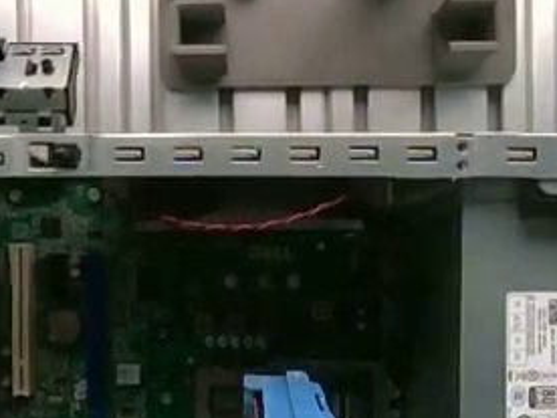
Operator: Tell me the distance between the camera and the point at (47, 5). (Unit: cm) Round it.
Robot: About 48 cm.
Operator: The point at (154, 93) — depth? (Unit: cm) Round it.
Robot: About 48 cm.
Operator: How much is the distance from the point at (47, 5) to the point at (309, 101)? (Unit: cm) Round it.
Robot: About 17 cm.
Operator: Quick one: depth of the point at (107, 33)? (Unit: cm) Round it.
Robot: About 48 cm.
Operator: Can you tell me which is farther away, the point at (489, 144) or the point at (269, 69)?
Robot: The point at (269, 69).
Operator: The point at (309, 101) — depth? (Unit: cm) Round it.
Robot: About 48 cm.
Operator: How far apart, point to point, are the point at (154, 93) and the point at (269, 69)? (Unit: cm) Round it.
Robot: About 7 cm.
